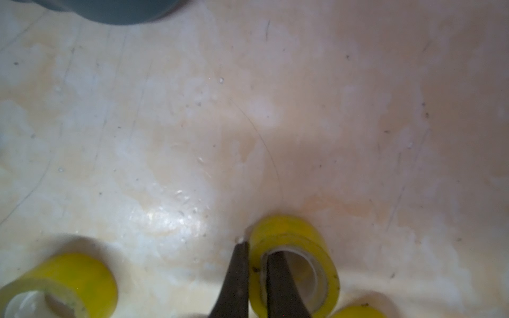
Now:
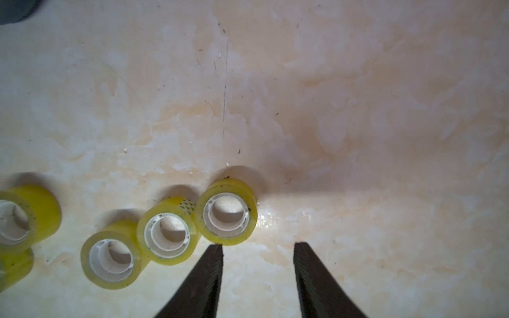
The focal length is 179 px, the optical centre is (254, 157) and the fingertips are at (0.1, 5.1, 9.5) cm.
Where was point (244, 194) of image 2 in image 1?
out of view
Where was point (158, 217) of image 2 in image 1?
out of view
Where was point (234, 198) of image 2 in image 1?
out of view
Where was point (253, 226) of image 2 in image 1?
out of view
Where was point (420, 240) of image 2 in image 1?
out of view
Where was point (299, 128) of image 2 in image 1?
[481, 265]
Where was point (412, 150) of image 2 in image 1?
out of view
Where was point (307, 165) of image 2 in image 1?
[475, 312]
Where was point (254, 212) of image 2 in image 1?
out of view
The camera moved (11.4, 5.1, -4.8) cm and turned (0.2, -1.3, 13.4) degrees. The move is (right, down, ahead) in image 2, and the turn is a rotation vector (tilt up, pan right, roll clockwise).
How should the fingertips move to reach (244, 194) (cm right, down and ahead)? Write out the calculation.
Match in image 1: out of view, so can't triangulate
Depth by eye ≈ 14.2 cm
Right of the camera ≈ -0.8 cm
Down from the camera ≈ 2.7 cm
From the fingertips = (right, down, depth) - fingertips = (-0.8, 2.7, 14.2) - (0.1, 5.1, 9.5) = (-0.9, -2.4, 4.7) cm
Between the fingers? no
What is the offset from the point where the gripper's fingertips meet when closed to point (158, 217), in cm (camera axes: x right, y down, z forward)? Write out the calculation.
Match in image 1: out of view, so can't triangulate
Depth by eye ≈ 14.7 cm
Right of the camera ≈ -7.9 cm
Down from the camera ≈ 4.6 cm
From the fingertips = (right, down, depth) - fingertips = (-7.9, 4.6, 14.7) - (0.1, 5.1, 9.5) = (-8.0, -0.5, 5.2) cm
Between the fingers? no
